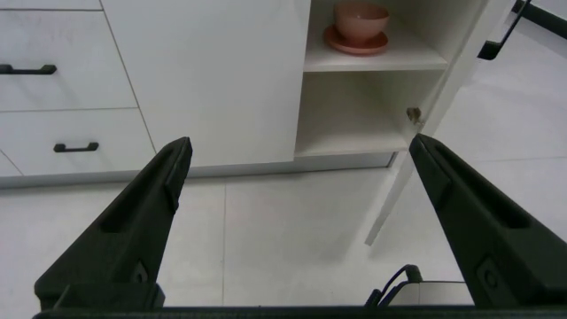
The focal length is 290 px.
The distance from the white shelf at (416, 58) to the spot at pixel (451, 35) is 9.2 cm.
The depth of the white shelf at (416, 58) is 71.9 cm.
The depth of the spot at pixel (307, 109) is 97.8 cm.
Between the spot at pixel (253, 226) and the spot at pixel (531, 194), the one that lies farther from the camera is the spot at pixel (531, 194).
